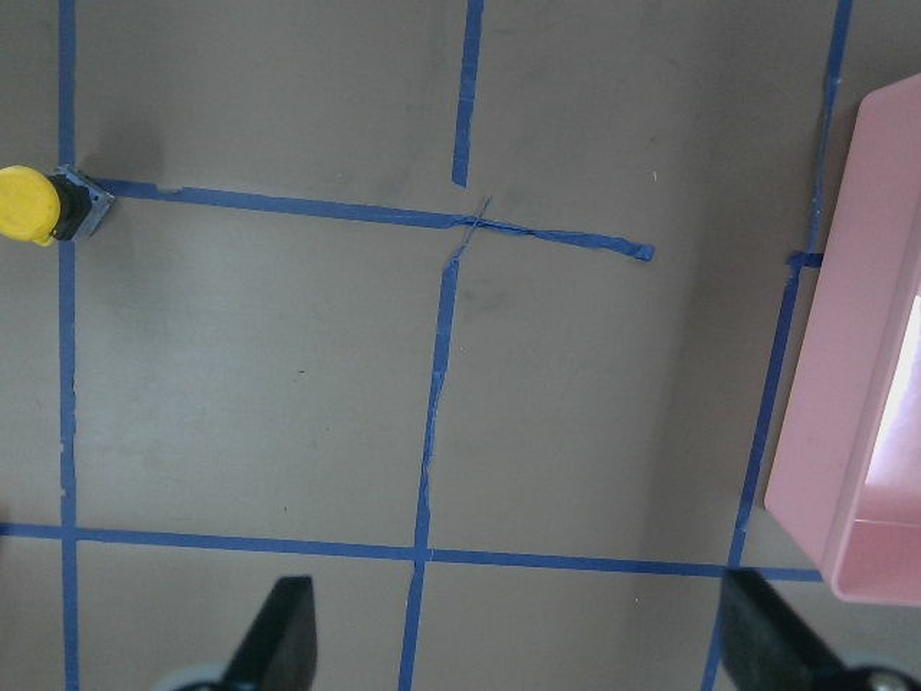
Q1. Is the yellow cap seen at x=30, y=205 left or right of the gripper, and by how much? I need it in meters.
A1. 0.24 m to the left

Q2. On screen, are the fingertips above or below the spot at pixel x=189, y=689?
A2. above

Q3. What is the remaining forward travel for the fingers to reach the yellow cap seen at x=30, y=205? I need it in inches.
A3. approximately 8 in

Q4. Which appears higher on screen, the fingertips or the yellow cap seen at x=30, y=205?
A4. the yellow cap seen at x=30, y=205

